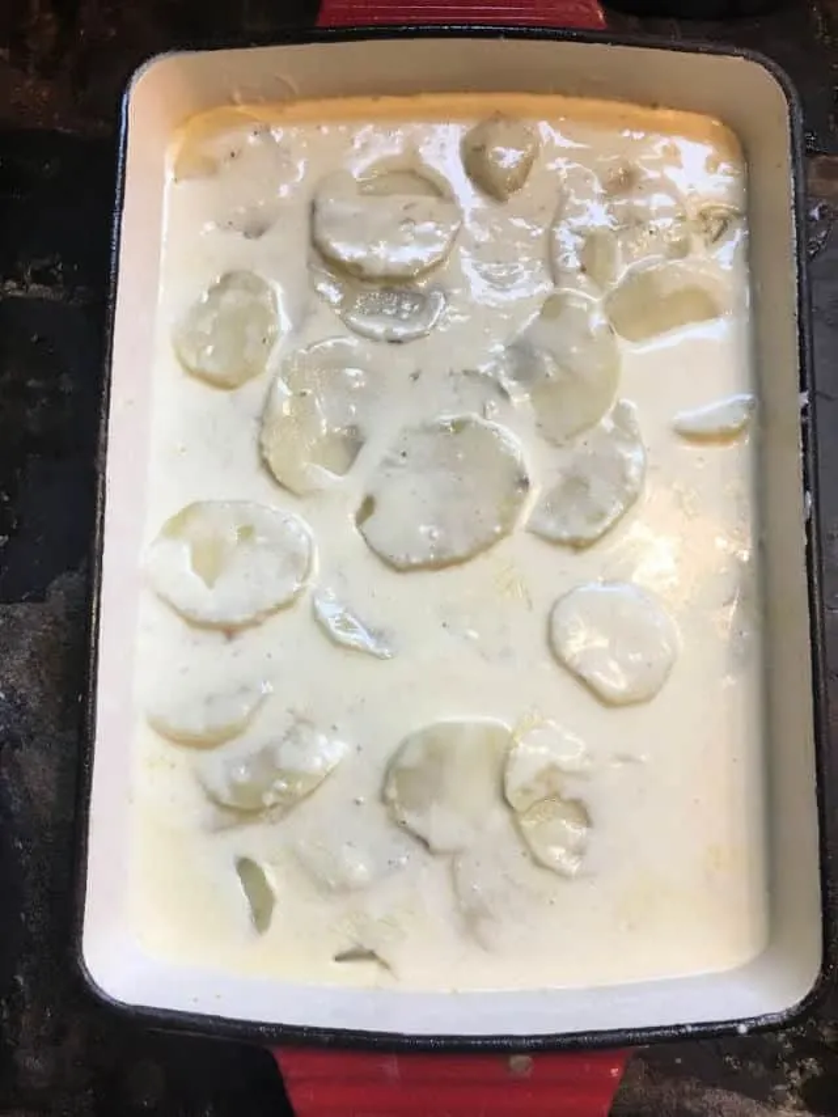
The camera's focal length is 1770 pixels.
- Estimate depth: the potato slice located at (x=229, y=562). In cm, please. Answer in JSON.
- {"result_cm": 61.4}
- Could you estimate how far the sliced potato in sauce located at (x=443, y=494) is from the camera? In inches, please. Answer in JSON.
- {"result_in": 24.2}
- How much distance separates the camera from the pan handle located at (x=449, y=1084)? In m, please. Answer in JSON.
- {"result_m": 0.566}
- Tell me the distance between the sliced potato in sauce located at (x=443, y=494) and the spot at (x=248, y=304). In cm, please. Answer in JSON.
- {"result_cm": 9.9}
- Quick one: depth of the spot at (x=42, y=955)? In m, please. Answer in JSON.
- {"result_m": 0.639}
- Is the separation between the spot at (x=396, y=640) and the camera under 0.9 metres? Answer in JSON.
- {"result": true}
